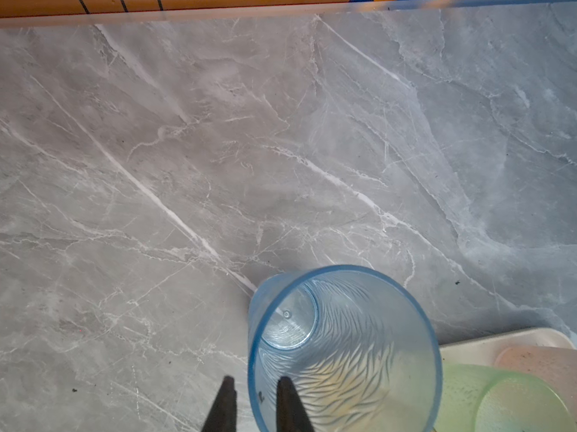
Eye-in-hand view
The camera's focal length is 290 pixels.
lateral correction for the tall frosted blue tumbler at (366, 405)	2.3 inches to the right
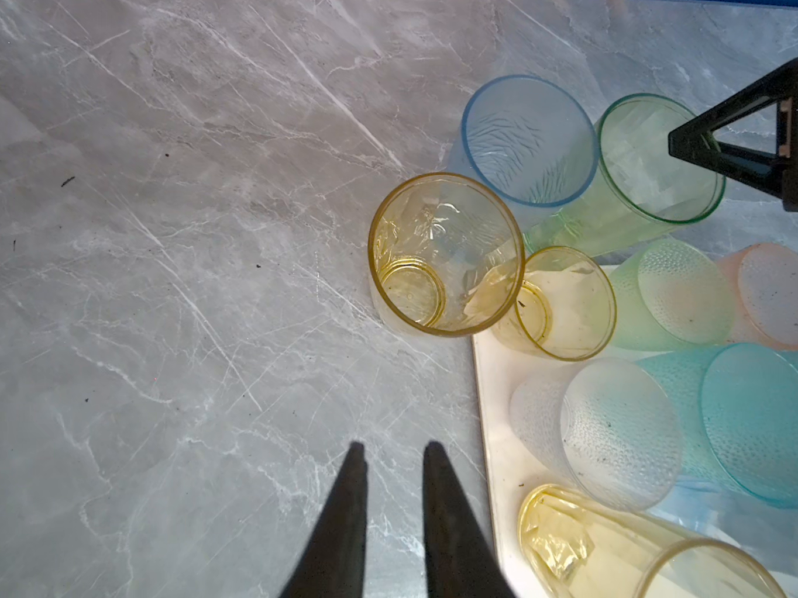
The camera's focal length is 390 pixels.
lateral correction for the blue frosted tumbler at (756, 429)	8.0 inches to the right
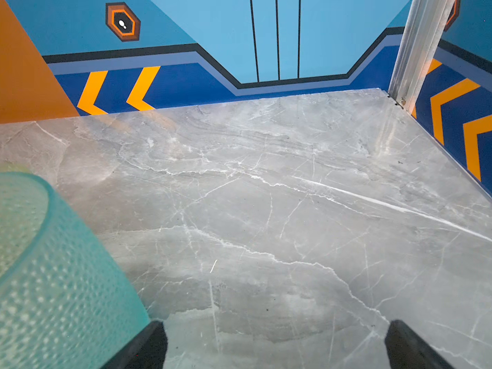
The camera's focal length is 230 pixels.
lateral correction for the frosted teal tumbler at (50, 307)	3.4 inches to the left
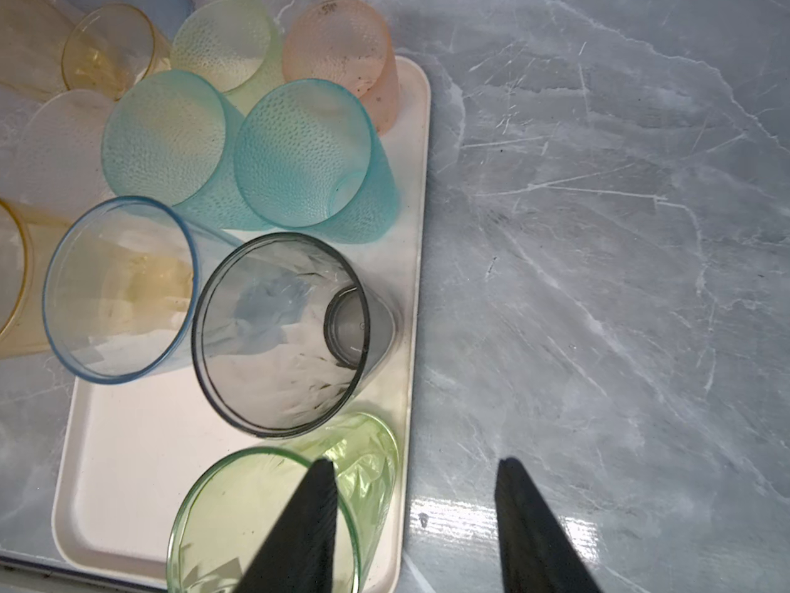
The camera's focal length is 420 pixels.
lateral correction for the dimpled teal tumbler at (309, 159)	2.3 inches to the left
